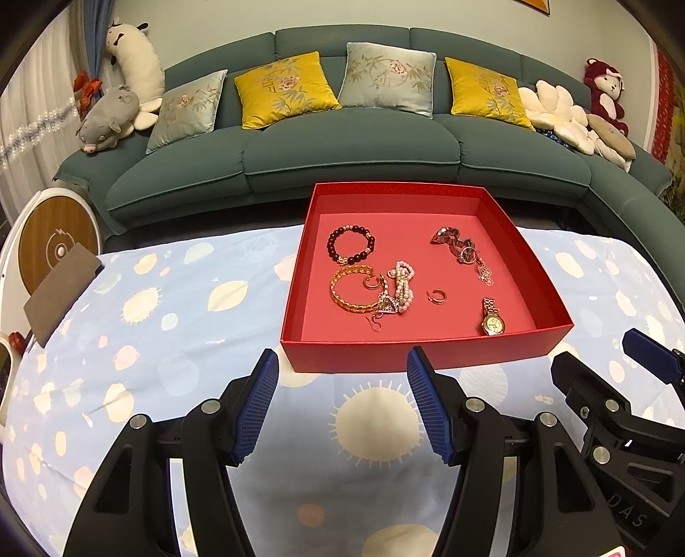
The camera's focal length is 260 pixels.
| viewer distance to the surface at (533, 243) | 0.308 metres |
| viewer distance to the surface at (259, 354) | 0.221 metres |
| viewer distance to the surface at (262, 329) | 0.239 metres |
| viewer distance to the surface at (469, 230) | 0.330 metres |
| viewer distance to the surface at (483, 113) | 0.868 metres |
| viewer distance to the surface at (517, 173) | 0.718 metres |
